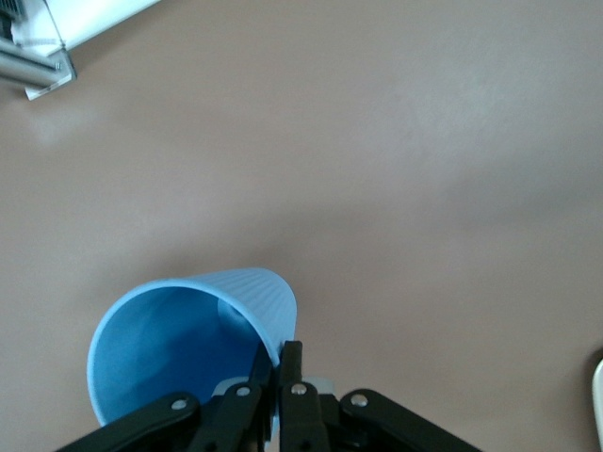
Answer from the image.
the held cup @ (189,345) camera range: 215 millimetres
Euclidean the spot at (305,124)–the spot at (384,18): 157 millimetres
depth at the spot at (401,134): 455 millimetres
